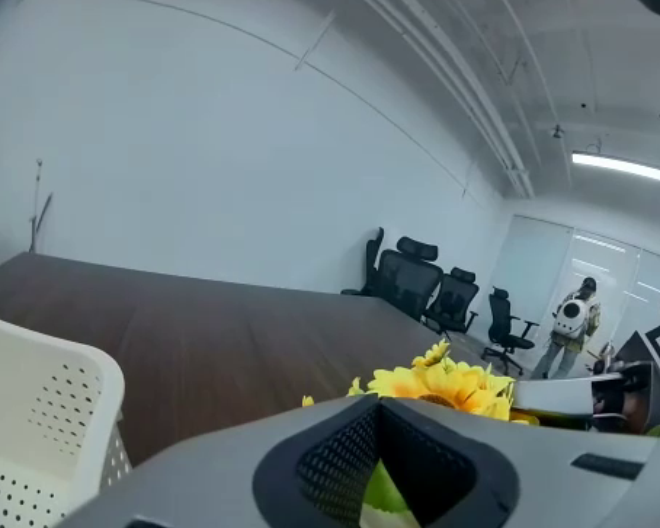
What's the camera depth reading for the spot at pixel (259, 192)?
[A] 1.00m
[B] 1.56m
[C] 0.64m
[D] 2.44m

B

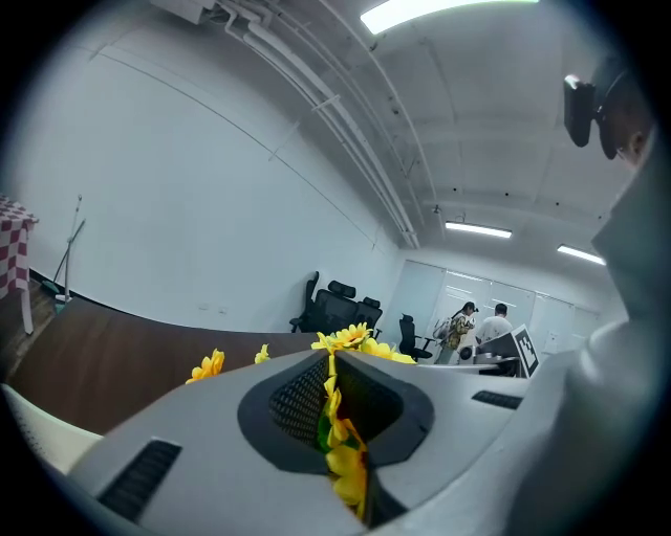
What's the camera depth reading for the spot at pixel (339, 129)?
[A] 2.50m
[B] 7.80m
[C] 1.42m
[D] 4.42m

C

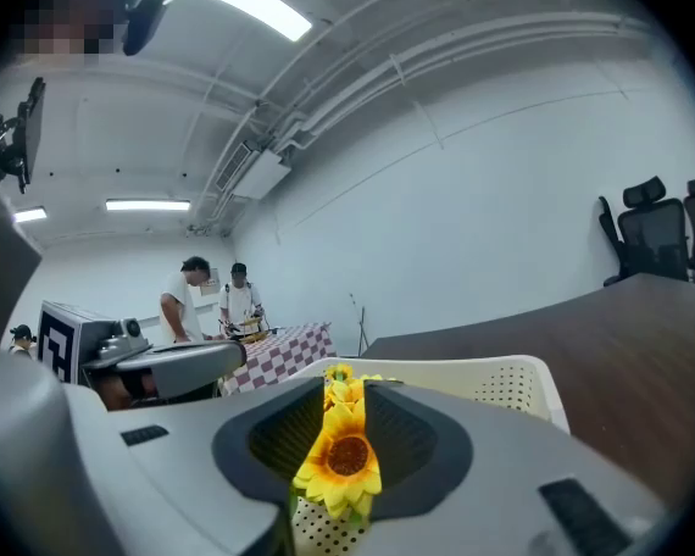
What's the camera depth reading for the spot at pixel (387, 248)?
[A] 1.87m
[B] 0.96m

A

